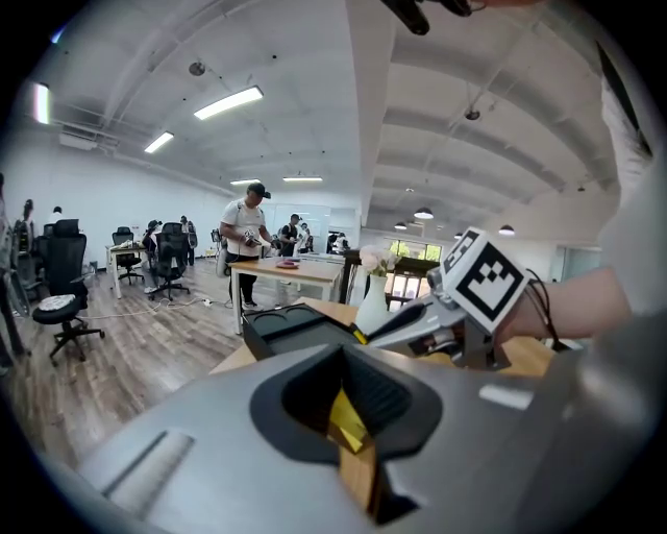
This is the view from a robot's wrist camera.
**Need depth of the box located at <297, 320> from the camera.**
39cm

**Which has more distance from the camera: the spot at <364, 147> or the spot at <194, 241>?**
the spot at <194, 241>

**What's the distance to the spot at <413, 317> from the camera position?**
20cm

